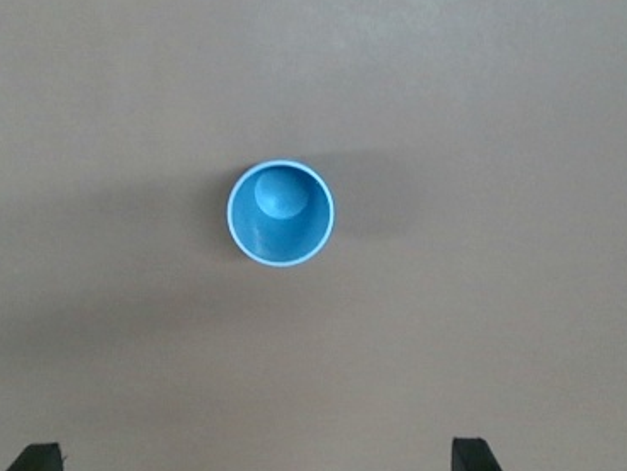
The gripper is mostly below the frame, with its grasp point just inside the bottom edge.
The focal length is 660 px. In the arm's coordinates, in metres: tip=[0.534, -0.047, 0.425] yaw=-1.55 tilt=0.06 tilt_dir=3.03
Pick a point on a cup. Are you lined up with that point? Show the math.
Cup: pixel (281, 213)
Spot straight below the gripper: (288, 198)
Gap right in the picture ~ -0.006 m
Gap up in the picture ~ -0.013 m
Picture right, in the arm's axes = (cos(yaw), sin(yaw)) = (cos(-1.55), sin(-1.55)) = (0.021, -1.000)
Picture up, in the arm's axes = (-sin(yaw), cos(yaw)) = (1.000, 0.021)
Move = gap right * picture right + gap up * picture up = -0.006 * (0.021, -1.000) + (-0.013) * (1.000, 0.021) = (-0.013, 0.006) m
Goal = tip + move = (0.534, -0.047) + (-0.013, 0.006) = (0.521, -0.041) m
Length of the move = sqrt((-0.013)**2 + 0.006**2) = 0.014 m
Lined up (within 0.02 m)? 0.014 < 0.02, so yes
